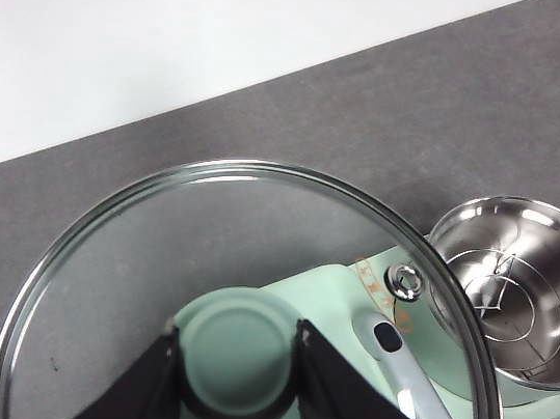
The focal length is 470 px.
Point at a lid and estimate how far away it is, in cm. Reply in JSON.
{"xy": [289, 233], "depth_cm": 53.5}
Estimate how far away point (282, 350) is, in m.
0.109
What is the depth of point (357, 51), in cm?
69.1
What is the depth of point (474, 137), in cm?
60.8
